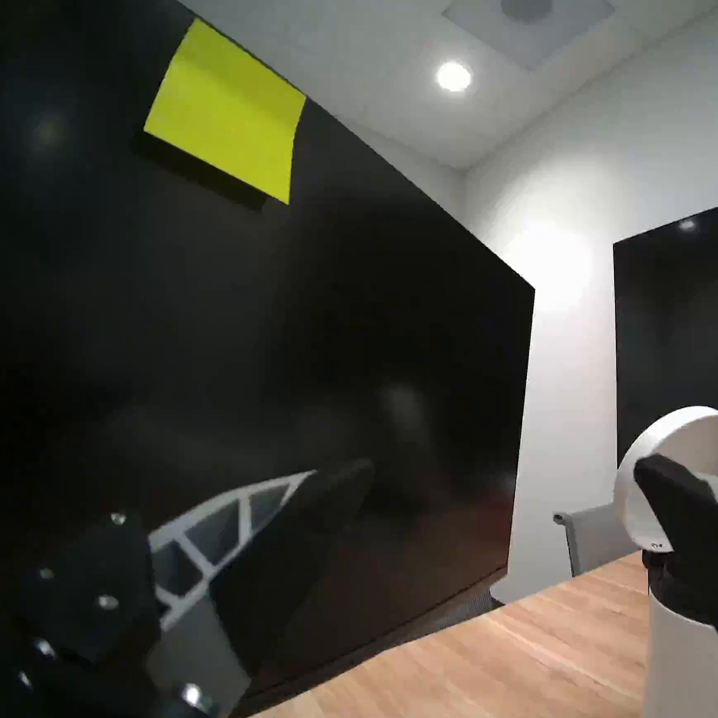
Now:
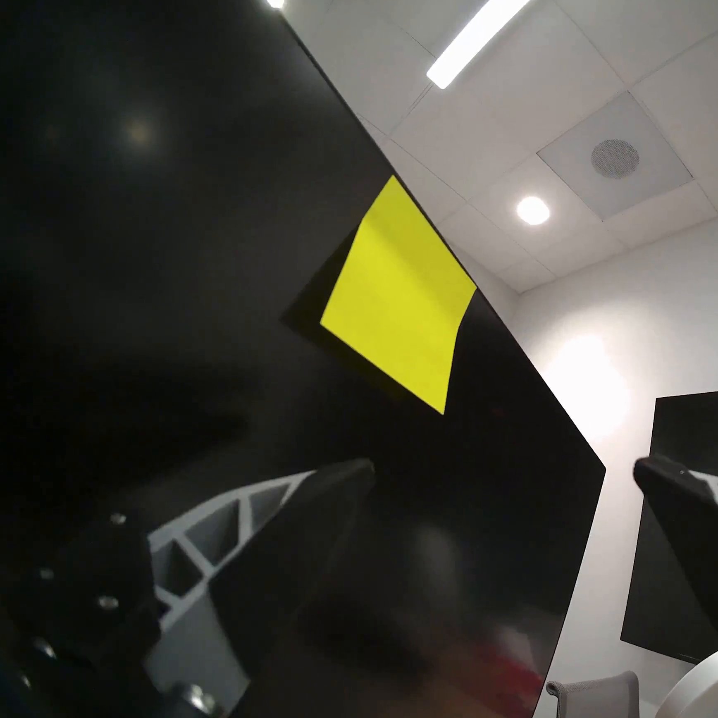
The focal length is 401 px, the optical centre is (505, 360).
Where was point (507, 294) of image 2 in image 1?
[446, 173]
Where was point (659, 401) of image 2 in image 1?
[616, 246]
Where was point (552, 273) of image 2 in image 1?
[491, 141]
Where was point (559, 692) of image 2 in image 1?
[565, 521]
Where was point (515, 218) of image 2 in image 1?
[437, 90]
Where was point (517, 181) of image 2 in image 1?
[430, 49]
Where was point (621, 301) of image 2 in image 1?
[565, 154]
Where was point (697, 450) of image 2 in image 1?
[658, 284]
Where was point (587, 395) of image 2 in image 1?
[549, 258]
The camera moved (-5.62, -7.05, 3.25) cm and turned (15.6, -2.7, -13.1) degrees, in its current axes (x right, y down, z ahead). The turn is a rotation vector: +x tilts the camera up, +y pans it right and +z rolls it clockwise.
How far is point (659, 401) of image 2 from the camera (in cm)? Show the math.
Match in image 1: (616, 246)
Lens distortion: small
Corrected for the turn = (616, 246) rotated by (-15.6, 2.7, 13.1) degrees = (643, 386)
Parallax in x = 643 - 659 = -16 px
Pixels from centre = 643 - 505 = 138 px
Depth = (focal length * move right - pixels from centre * move ahead) / parallax = (401 * (-5.62) - 138 * 3.25) / (-16) = (-2253.62 - 448.5) / (-16) = -2702.12 / (-16) = 168.9 cm
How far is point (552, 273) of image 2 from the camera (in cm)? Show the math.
Match in image 1: (491, 141)
Lens distortion: small
Corrected for the turn = (491, 141) rotated by (-15.6, 2.7, 13.1) degrees = (544, 270)
Parallax in x = 544 - 552 = -8 px, too small to triangulate
Estimated depth: about 302.0 cm
